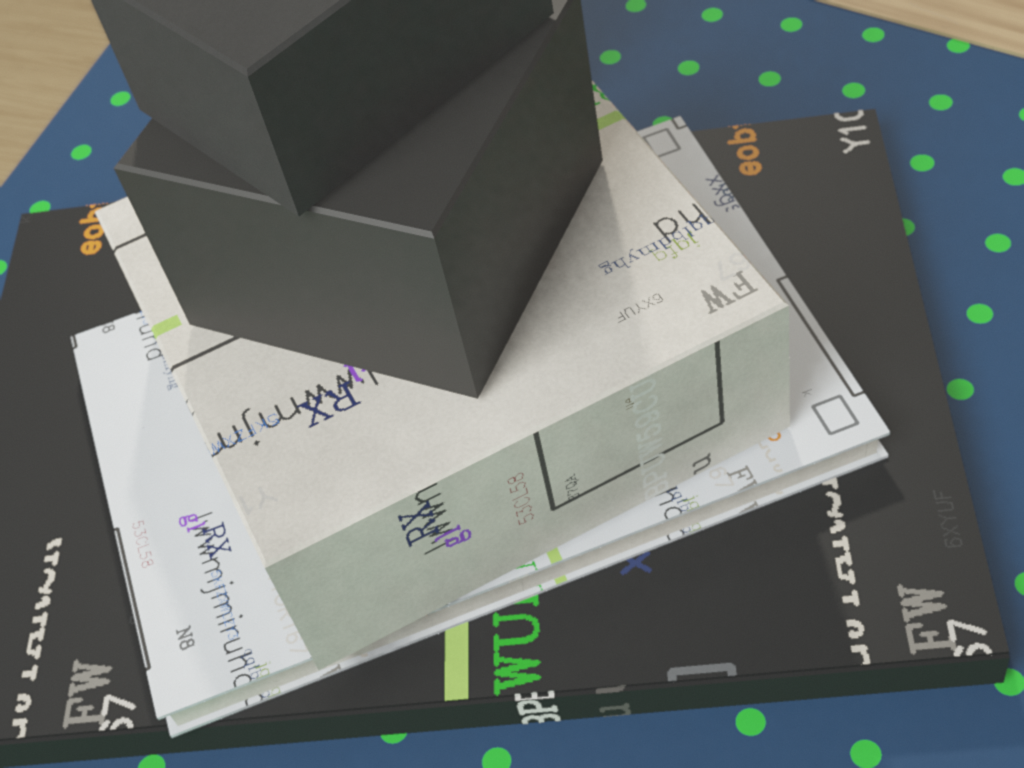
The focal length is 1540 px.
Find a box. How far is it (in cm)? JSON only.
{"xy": [395, 228], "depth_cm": 27.8}
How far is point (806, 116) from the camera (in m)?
0.45
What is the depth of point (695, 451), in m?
0.34
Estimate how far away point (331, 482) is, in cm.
30.6
